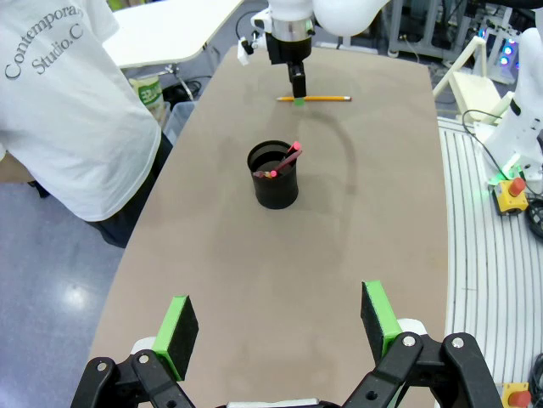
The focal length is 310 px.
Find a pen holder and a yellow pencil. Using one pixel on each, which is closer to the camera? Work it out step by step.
Pen holder: at (277, 191), depth ≈ 52.3 cm
Yellow pencil: at (285, 98), depth ≈ 72.2 cm
Comparison: 52.3 < 72.2
Closer: pen holder
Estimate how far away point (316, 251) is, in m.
0.528
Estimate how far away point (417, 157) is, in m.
0.604
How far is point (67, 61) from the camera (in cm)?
46.5
